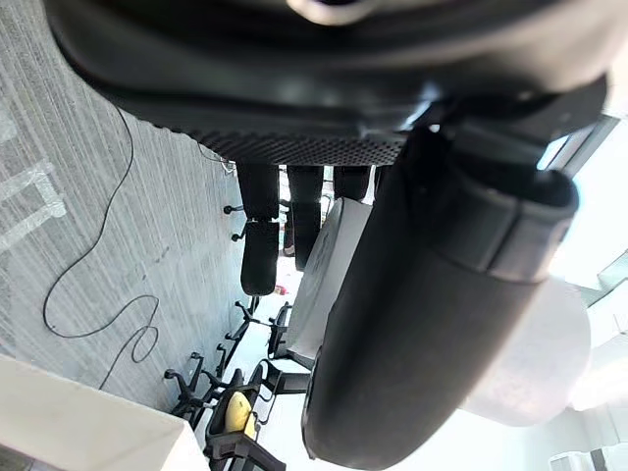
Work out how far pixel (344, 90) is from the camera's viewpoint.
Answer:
43 millimetres
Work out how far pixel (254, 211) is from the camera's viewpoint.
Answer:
139 millimetres
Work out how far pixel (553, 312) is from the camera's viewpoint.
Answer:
115 millimetres
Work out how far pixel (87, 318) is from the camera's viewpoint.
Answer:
1115 millimetres
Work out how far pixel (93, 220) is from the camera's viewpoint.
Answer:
1013 millimetres
